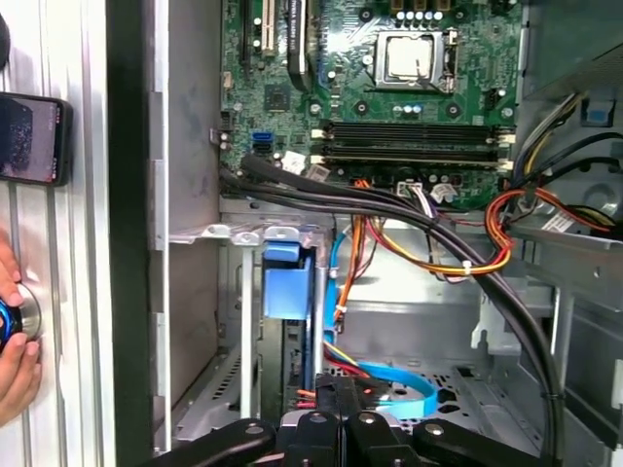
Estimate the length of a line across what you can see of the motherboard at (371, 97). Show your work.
True span ≈ 24.4 cm
Endpoints: (222, 89), (515, 106)
Span in the image = √((515 − 222)² + (106 − 89)²) = 293 px
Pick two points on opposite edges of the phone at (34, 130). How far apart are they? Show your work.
True span ≈ 7.9 cm
Endpoints: (31, 183), (37, 97)
Span in the image = √((37 − 31)² + (183 − 97)²) = 86 px
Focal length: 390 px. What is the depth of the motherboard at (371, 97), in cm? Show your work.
Depth = focal length × true span / span in the image = 390 × 24.4 / 293 = 32.5 cm
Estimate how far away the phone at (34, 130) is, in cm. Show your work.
Depth = focal length × true span / span in the image = 390 × 7.9 / 86 = 35.8 cm
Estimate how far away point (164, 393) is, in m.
0.199
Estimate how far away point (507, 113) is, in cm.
31.2
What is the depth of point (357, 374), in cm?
24.5
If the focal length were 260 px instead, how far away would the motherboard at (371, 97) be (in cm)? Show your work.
Depth = focal length × true span / span in the image = 260 × 24.4 / 293 = 21.7 cm
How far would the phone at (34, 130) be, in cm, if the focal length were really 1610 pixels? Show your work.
Depth = focal length × true span / span in the image = 1610 × 7.9 / 86 = 147.9 cm
